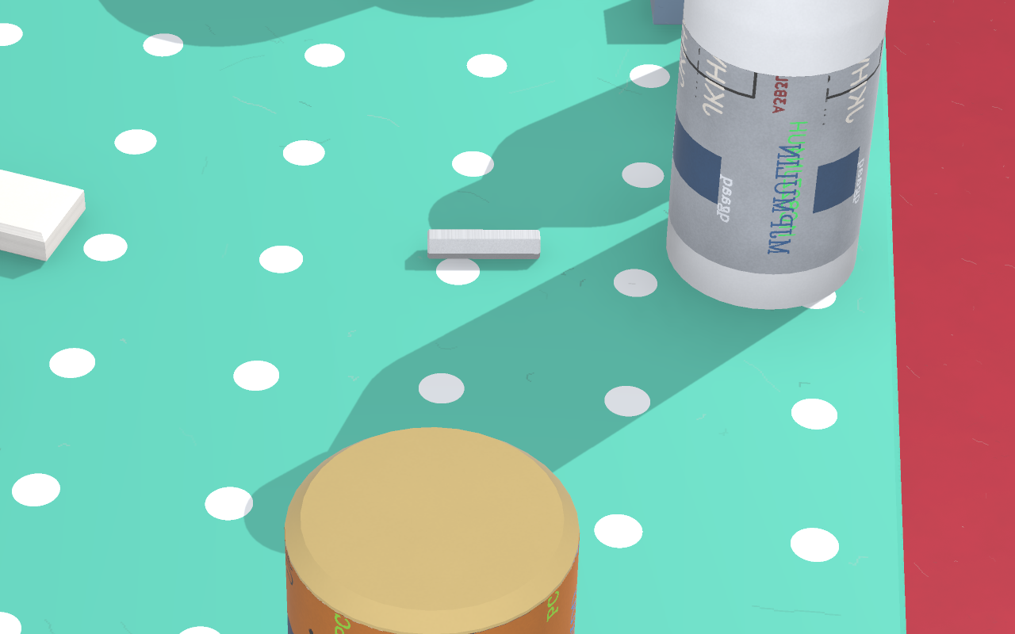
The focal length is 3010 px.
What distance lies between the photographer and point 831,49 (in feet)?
3.030

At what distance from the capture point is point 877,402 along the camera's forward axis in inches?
37.57

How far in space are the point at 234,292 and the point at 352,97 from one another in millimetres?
115

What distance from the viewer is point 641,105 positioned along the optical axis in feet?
3.522

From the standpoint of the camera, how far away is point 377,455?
2.520 feet

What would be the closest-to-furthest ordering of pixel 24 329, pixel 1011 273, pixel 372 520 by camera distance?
pixel 372 520
pixel 24 329
pixel 1011 273

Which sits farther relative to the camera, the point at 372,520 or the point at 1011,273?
the point at 1011,273

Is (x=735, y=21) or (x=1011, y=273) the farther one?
(x=1011, y=273)

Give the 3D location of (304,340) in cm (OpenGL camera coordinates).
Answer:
(-6.5, -0.8, -97.1)

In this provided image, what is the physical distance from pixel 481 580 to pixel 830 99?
0.866 feet

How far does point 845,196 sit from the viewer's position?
0.970m

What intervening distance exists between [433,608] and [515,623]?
2.1 cm

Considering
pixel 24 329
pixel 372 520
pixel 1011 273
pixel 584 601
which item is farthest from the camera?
pixel 1011 273

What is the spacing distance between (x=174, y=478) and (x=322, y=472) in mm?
167

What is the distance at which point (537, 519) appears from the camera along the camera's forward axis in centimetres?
75.2

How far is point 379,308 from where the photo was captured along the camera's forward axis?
3.227 feet

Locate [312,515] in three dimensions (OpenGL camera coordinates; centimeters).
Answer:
(-4.9, -5.0, -75.1)

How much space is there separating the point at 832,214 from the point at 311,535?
0.286 m

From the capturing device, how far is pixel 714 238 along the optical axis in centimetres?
97.6

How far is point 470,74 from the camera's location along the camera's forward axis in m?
1.085

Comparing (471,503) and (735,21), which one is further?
(735,21)

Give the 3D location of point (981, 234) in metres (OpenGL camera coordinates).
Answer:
(0.394, 0.068, -2.499)

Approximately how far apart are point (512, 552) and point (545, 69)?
1.237 ft
